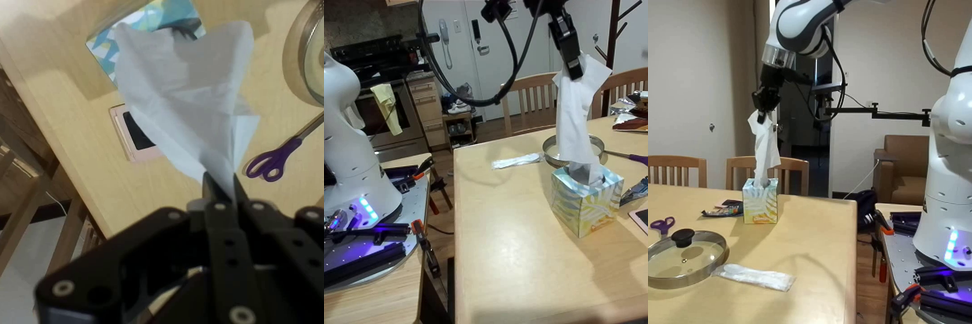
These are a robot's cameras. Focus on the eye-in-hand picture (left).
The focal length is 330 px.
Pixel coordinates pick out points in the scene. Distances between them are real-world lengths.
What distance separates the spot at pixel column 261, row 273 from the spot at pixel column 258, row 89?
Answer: 46.8 cm
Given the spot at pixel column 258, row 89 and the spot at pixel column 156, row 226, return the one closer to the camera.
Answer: the spot at pixel column 156, row 226
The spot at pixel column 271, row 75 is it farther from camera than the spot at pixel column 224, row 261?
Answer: yes
